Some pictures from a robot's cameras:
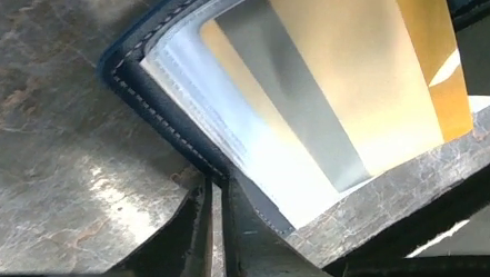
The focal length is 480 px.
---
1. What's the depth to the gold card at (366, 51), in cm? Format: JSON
{"value_cm": 12.6}
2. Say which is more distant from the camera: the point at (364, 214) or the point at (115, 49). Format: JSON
{"value": "point at (364, 214)"}
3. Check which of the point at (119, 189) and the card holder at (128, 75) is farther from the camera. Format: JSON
{"value": "point at (119, 189)"}
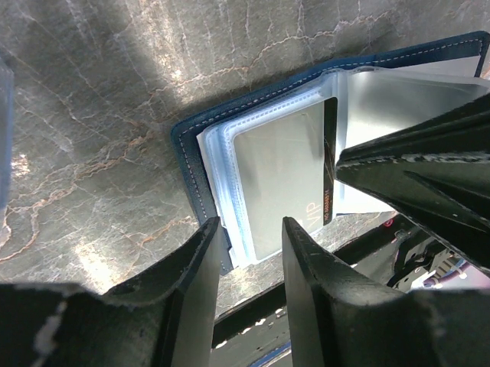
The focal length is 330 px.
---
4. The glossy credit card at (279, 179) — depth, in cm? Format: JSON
{"value_cm": 16.6}
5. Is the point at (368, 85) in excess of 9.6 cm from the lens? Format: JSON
{"value": true}
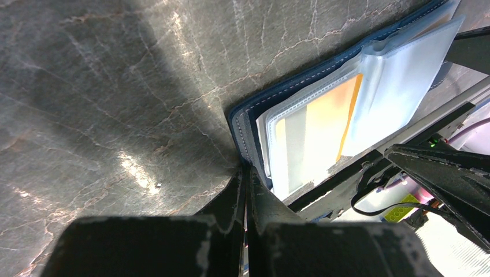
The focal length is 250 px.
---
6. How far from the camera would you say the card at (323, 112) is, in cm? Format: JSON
{"value_cm": 13.1}
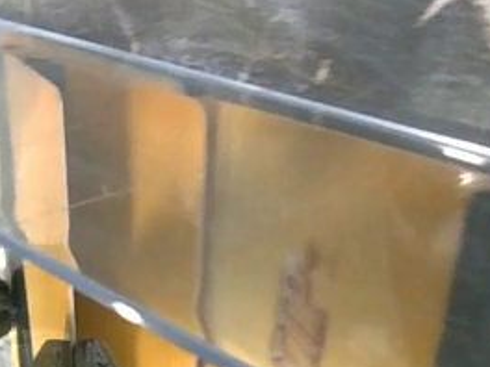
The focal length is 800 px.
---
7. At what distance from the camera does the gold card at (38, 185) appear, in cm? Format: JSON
{"value_cm": 17.6}
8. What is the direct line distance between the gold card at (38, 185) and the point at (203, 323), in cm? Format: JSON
{"value_cm": 5.3}
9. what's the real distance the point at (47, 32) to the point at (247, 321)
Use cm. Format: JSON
{"value_cm": 7.3}
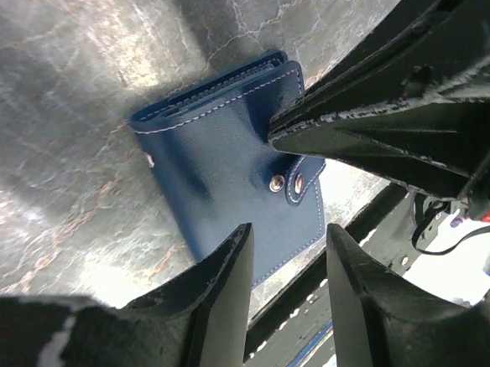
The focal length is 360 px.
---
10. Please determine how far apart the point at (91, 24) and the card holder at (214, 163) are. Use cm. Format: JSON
{"value_cm": 6.3}
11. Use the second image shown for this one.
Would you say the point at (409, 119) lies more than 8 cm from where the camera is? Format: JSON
{"value": true}
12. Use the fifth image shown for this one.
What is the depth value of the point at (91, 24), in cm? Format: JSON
{"value_cm": 12.0}
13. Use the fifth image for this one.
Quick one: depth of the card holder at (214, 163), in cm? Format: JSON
{"value_cm": 15.1}
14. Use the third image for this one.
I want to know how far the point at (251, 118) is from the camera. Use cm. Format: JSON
{"value_cm": 11.7}
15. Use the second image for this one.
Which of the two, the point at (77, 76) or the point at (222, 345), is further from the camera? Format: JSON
{"value": "point at (222, 345)"}
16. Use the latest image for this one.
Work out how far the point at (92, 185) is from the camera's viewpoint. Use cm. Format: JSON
{"value_cm": 14.3}
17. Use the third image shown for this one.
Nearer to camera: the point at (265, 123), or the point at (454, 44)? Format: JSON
{"value": "point at (265, 123)"}
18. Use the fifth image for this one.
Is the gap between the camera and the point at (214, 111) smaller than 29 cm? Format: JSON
{"value": true}
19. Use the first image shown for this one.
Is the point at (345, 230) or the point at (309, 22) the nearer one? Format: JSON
{"value": "point at (309, 22)"}
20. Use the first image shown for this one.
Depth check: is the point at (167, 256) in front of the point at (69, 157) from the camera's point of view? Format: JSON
{"value": true}
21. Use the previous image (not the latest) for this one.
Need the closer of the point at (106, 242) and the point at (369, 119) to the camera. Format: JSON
{"value": "point at (369, 119)"}
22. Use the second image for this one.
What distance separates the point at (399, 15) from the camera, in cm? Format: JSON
{"value_cm": 15.9}
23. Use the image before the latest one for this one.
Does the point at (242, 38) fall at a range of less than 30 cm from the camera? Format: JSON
{"value": true}
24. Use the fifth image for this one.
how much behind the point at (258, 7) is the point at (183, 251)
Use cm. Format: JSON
{"value_cm": 3.4}
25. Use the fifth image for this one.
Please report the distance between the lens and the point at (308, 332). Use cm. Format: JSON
{"value_cm": 29.7}
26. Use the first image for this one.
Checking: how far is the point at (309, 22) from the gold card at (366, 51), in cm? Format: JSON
{"value_cm": 1.9}
